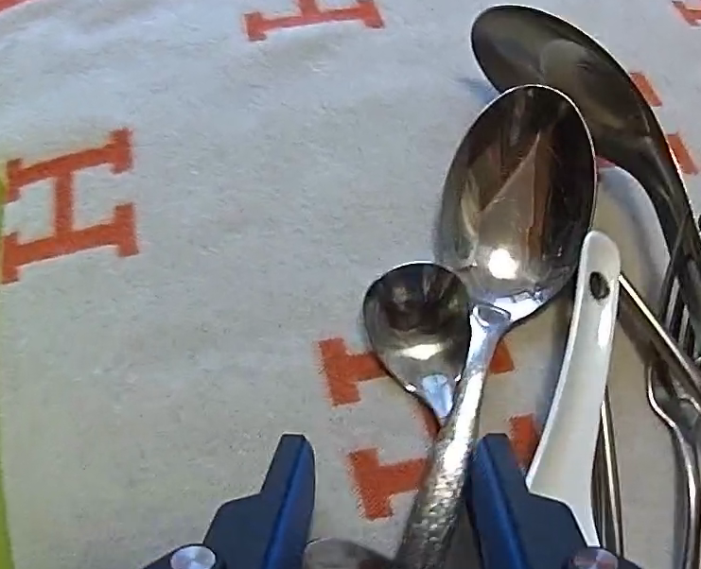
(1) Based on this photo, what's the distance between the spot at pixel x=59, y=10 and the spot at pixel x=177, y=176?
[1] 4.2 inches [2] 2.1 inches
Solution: 1
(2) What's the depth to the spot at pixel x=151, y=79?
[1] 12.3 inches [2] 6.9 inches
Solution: 2
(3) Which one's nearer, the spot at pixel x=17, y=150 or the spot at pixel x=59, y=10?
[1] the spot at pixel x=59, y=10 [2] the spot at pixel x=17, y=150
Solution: 2
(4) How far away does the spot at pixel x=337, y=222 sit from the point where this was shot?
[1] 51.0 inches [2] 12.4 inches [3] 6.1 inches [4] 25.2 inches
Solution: 3
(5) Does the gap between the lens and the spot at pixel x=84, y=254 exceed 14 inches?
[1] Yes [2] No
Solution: 2
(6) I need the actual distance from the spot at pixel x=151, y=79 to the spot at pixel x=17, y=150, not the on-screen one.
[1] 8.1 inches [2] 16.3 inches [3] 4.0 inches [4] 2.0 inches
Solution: 4
